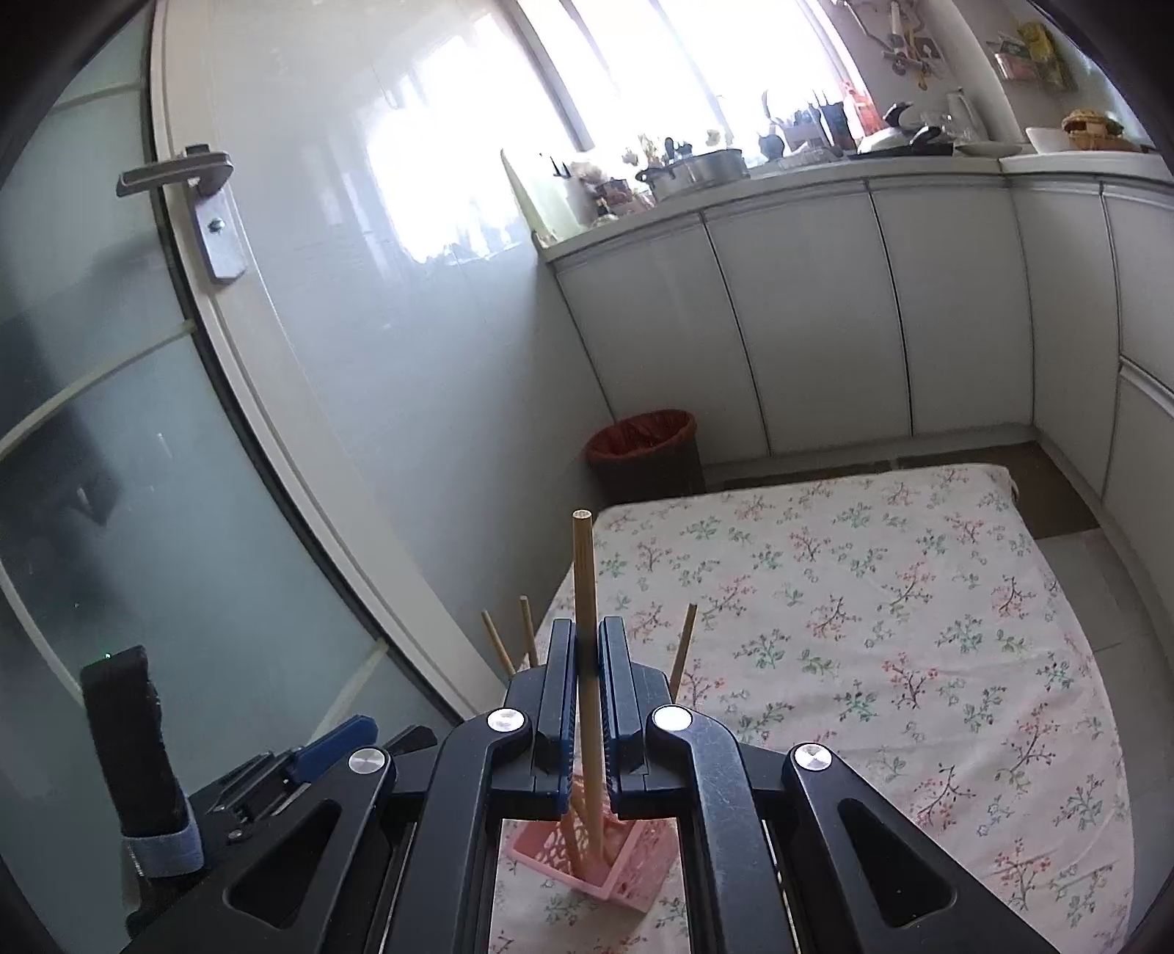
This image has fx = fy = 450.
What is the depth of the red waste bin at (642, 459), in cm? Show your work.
Actual span: about 23.9 cm
Opposite edges: (589, 464), (696, 449)
Apparent span = sqrt((696 - 589)^2 + (464 - 449)^2) = 108 px
Depth = focal length * actual span / apparent span = 450 * 23.9 / 108 = 99.6 cm
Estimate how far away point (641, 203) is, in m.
1.211
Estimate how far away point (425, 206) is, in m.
0.647
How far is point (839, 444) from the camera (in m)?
1.020
